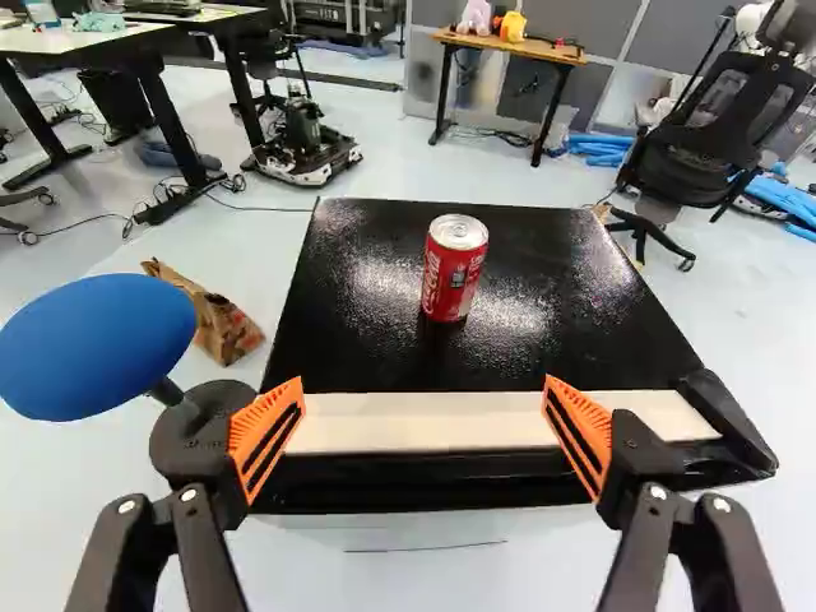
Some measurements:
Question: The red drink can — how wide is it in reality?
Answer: 0.053 m

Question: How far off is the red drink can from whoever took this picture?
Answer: 0.278 m

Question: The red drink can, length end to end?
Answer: 0.115 m

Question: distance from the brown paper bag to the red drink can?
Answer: 1.024 m

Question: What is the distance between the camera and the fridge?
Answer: 0.326 m

